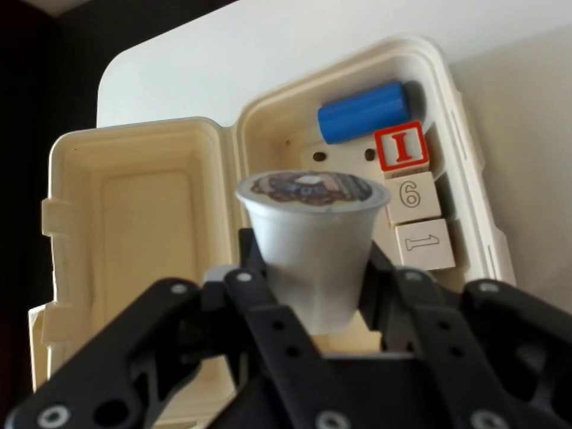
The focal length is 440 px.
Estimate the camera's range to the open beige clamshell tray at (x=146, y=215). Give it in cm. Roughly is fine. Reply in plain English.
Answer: From the lens, the open beige clamshell tray at (x=146, y=215) is about 37 centimetres away.
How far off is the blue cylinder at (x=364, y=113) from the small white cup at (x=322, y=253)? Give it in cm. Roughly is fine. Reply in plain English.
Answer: distance from the small white cup at (x=322, y=253) to the blue cylinder at (x=364, y=113) is roughly 21 centimetres
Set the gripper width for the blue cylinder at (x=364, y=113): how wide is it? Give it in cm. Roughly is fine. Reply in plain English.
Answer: Measured across, the blue cylinder at (x=364, y=113) comes to 3 centimetres.
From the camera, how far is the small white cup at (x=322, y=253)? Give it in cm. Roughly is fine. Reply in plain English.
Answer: The depth of the small white cup at (x=322, y=253) is 13 centimetres.
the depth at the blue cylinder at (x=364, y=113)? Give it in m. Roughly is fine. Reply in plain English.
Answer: In this image, the depth of the blue cylinder at (x=364, y=113) is roughly 0.31 metres.
